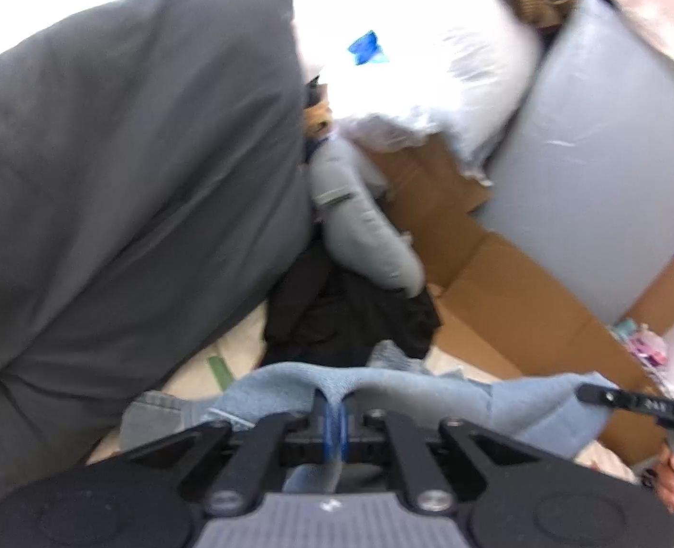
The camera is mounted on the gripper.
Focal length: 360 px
Is the grey cushion at pixel column 606, row 167 nearer than 40 cm to the camera or not? No.
Say the depth of the spot at pixel column 94, row 204. Roughly is fine. 24 cm.
The large dark grey pillow at pixel column 110, row 205 closer than 10 cm to the lens? No.
In terms of distance to the camera, which is greater: the spot at pixel column 297, row 509 or the spot at pixel column 392, row 451? The spot at pixel column 392, row 451.
farther from camera: the spot at pixel column 238, row 156 or the spot at pixel column 267, row 332? The spot at pixel column 267, row 332.
Does the spot at pixel column 439, row 322 appear closer to the camera than the spot at pixel column 303, row 292 in this picture? No.
Between the spot at pixel column 303, row 292 and the spot at pixel column 238, row 156, how far is it? Roughly is fine. 19 cm.
